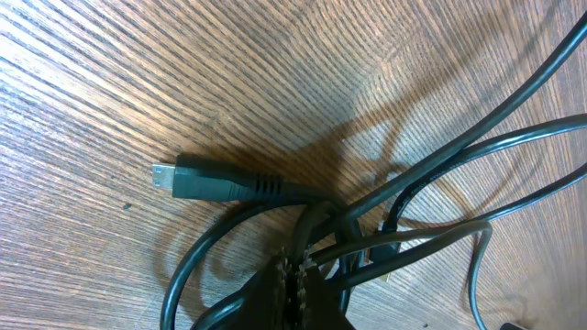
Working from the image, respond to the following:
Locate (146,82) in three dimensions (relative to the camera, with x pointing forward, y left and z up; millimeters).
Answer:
(89, 44, 25)

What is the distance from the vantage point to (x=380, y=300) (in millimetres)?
211

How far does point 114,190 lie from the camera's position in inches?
3.96

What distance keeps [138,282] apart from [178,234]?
0.094 ft

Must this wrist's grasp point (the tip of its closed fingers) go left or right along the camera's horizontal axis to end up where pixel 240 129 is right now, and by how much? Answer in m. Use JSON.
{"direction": "left", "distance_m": 0.018}

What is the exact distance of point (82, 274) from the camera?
0.368 ft

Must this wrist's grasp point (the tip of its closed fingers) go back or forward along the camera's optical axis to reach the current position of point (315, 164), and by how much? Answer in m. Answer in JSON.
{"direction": "forward", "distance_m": 0.033}

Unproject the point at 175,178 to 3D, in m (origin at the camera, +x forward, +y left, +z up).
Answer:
(0.099, 0.040, -0.004)

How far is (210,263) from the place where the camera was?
133 millimetres

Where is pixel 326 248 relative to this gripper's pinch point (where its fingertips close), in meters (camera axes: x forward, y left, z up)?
(0.036, -0.015, -0.003)

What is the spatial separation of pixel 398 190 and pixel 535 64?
9.6 cm

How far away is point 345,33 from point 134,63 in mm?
69

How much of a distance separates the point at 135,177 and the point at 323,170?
2.89 inches

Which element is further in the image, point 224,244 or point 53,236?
point 224,244

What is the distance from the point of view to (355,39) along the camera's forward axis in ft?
0.35

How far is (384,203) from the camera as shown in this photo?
0.16 m

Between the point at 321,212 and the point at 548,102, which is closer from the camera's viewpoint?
the point at 321,212

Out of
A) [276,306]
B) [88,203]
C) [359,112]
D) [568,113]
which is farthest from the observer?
[568,113]

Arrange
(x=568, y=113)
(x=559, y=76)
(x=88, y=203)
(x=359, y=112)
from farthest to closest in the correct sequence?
(x=568, y=113), (x=559, y=76), (x=359, y=112), (x=88, y=203)

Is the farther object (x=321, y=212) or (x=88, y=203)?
(x=321, y=212)

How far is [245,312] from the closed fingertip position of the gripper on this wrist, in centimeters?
3.7

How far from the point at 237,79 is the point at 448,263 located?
210mm

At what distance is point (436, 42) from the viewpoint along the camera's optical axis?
12.0 cm

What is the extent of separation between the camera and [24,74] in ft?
0.25

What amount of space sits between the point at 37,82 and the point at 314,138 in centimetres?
8.8

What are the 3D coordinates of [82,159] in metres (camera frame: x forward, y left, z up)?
(0.092, 0.066, 0.002)

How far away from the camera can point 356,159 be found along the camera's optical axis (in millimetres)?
135
